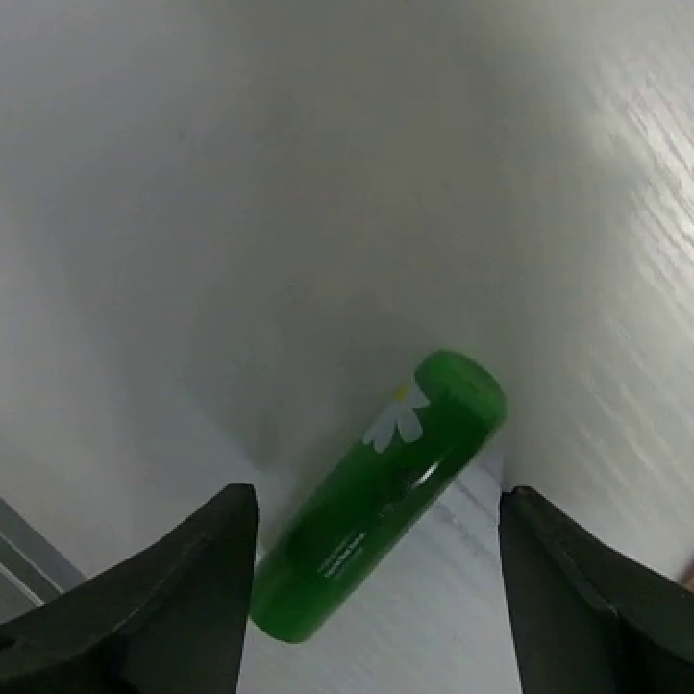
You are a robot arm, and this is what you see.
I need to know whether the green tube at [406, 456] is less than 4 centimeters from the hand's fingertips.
yes
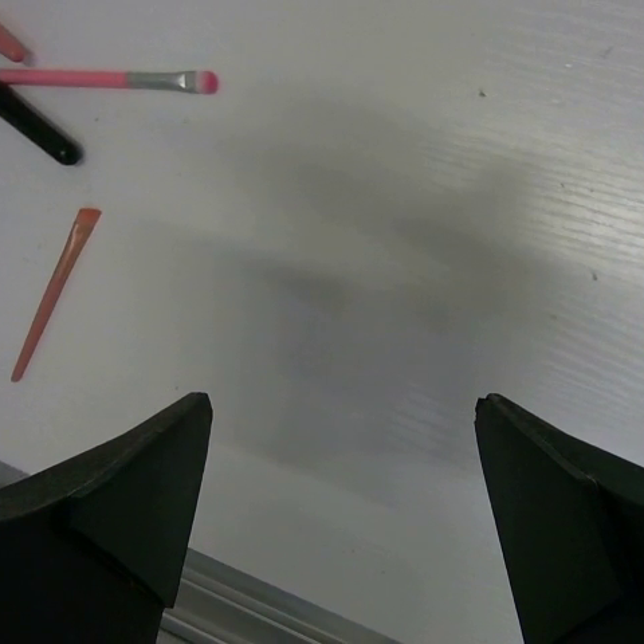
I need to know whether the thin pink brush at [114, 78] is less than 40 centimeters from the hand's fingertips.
yes
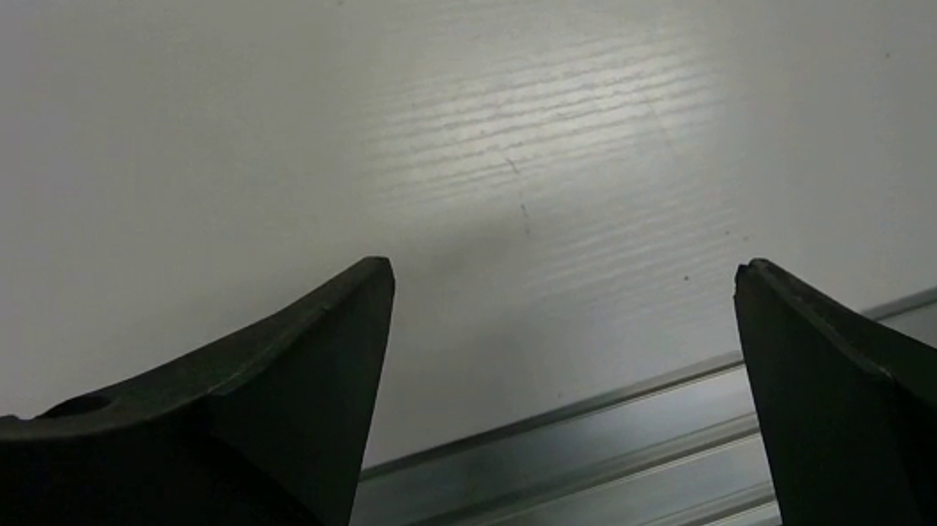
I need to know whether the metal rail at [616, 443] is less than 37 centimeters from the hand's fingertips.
yes
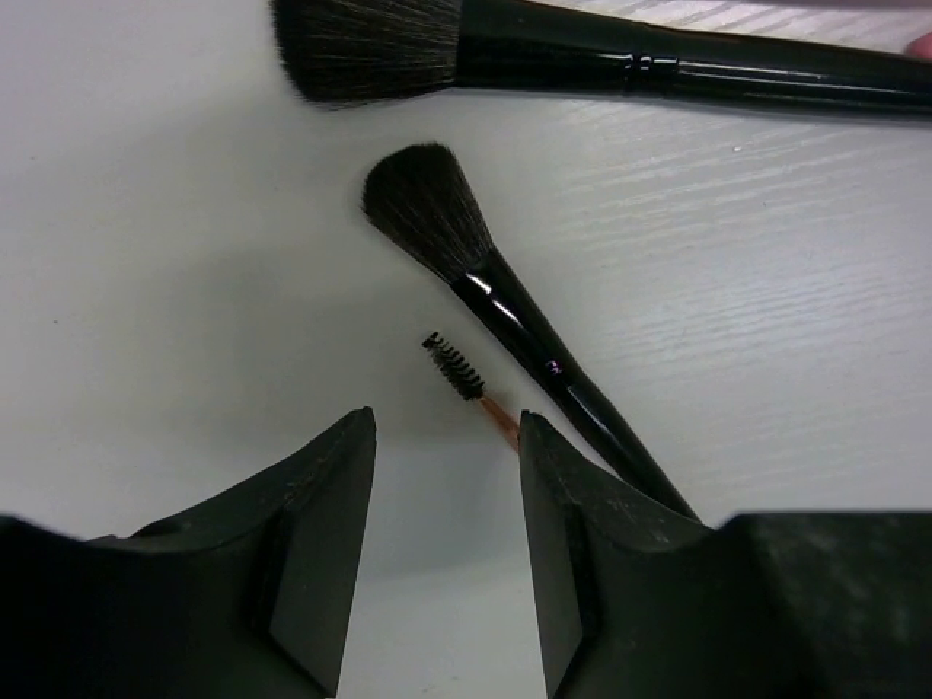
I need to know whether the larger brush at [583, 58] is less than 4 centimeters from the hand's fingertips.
no
